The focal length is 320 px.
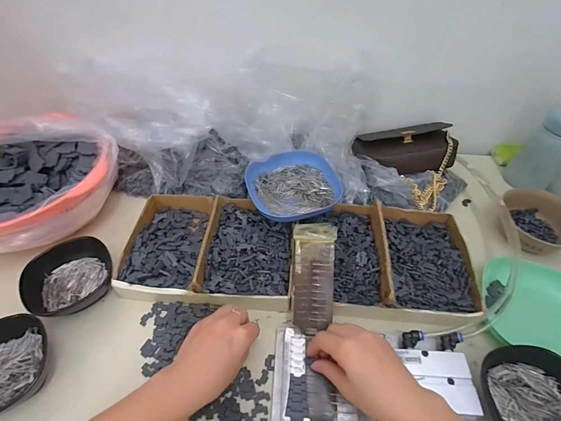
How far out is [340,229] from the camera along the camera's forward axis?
1.648 ft

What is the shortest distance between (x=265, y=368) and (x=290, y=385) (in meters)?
0.04

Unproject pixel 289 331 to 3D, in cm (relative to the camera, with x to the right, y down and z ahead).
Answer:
(1.1, 15.1, 40.0)

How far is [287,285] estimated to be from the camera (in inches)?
16.56

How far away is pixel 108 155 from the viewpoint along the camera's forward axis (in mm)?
481

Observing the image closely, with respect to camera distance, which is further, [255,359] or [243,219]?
[243,219]

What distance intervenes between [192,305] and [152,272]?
2.91 inches

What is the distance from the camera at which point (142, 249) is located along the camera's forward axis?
464mm

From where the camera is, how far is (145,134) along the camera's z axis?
47.2 cm

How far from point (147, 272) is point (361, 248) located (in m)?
0.30

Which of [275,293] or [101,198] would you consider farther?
[101,198]

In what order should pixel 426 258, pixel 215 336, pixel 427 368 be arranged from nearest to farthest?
pixel 215 336 → pixel 427 368 → pixel 426 258

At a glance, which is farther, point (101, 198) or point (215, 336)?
point (101, 198)

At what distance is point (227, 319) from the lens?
1.111 ft

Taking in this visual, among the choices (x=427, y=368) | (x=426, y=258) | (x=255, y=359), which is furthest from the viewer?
(x=426, y=258)

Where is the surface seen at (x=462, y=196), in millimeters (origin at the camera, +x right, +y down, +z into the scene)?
(334, -27, 583)

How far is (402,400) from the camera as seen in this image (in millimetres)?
283

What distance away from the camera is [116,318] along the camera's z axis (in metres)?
0.43

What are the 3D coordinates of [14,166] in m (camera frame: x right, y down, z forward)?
(-0.404, -0.067, 0.476)

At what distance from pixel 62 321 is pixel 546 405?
0.57 m

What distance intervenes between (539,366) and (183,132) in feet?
1.76

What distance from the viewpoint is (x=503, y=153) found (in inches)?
24.28

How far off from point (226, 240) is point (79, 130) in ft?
0.96
